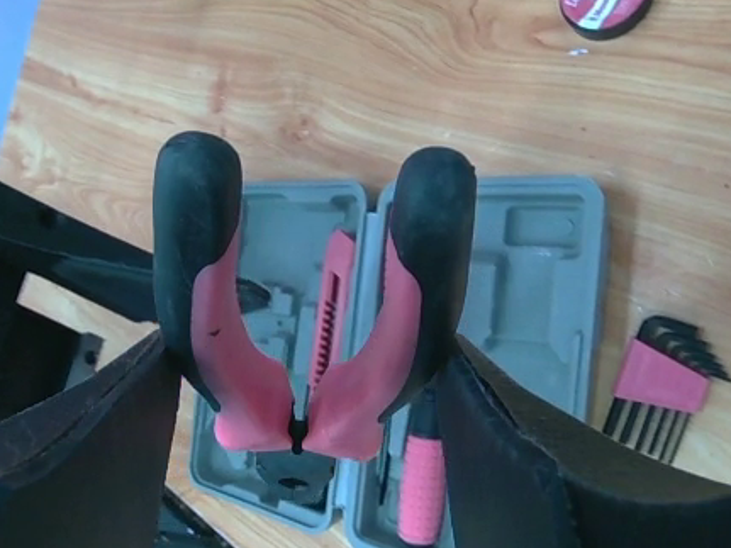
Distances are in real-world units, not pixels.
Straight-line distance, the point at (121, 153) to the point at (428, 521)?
Roughly 15.5 in

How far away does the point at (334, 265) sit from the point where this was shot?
Roughly 15.3 in

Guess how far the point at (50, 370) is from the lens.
Roughly 10.1 in

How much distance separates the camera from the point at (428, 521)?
Roughly 13.1 in

